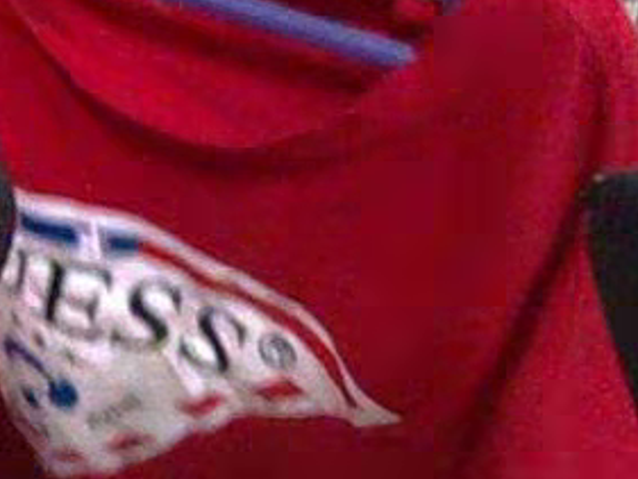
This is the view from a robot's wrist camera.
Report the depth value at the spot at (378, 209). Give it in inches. 9.3 in
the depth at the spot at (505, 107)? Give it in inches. 7.8 in
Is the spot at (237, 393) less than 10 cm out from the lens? no
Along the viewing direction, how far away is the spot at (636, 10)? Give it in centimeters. 23.7 cm
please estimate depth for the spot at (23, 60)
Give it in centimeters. 23.7 cm
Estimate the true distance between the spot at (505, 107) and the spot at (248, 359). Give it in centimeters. 13.1 cm
